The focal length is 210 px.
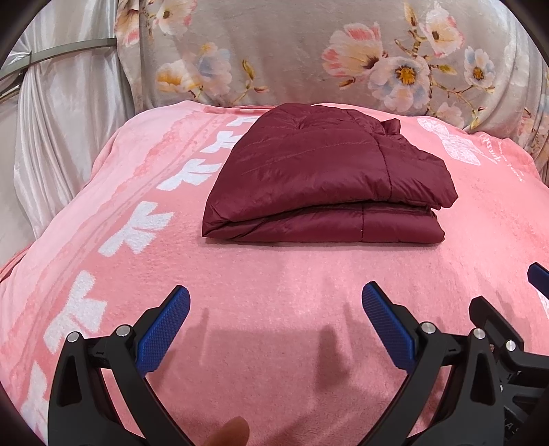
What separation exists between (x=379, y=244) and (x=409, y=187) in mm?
59

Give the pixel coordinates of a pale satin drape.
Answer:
[61, 120]

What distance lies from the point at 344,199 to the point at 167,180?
0.998ft

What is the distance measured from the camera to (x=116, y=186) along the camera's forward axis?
1.152 ft

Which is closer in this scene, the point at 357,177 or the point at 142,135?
the point at 357,177

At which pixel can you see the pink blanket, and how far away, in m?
(275, 274), 0.169 m

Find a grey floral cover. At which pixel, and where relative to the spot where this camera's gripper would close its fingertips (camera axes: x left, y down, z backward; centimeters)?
(343,51), offset (-18.2, -49.0, -27.1)

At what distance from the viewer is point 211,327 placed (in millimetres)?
136

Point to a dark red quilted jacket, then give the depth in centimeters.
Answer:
(322,175), 16.5 centimeters

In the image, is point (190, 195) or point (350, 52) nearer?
point (190, 195)

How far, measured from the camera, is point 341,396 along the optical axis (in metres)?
0.090

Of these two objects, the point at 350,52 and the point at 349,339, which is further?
the point at 350,52

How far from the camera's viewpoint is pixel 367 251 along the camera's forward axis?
175mm

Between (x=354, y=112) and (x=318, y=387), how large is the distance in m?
0.360

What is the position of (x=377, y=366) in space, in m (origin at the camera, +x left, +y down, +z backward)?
(-0.066, 0.092, -0.100)

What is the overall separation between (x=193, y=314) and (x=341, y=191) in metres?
0.151

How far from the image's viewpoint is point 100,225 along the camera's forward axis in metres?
0.252

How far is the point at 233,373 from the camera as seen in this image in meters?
0.109

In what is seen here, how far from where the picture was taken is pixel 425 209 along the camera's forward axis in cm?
16.4

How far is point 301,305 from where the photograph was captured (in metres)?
0.145

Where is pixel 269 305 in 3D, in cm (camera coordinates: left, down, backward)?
(0.4, 6.1, -14.8)
